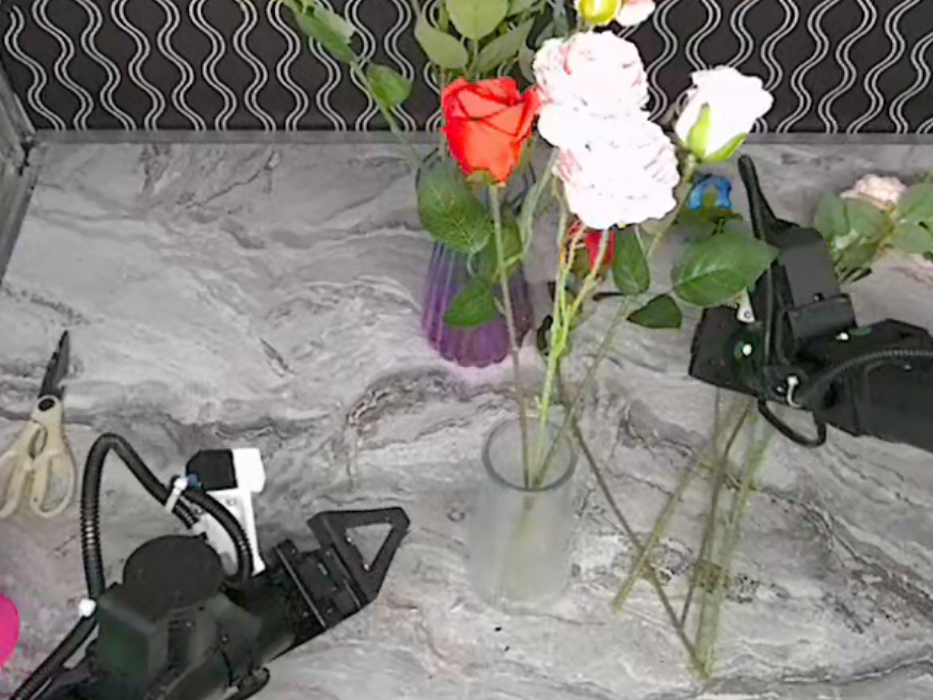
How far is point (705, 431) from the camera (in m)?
0.986
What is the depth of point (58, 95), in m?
1.215
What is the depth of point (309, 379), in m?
1.033
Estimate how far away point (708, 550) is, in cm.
90.8
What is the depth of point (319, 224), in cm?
114.6
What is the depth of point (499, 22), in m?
0.796
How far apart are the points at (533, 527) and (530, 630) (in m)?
0.121
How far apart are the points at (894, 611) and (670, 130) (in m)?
0.485
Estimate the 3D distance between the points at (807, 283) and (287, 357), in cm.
50.7
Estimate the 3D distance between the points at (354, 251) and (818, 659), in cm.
57.7
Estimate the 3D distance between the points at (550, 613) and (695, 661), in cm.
11.9
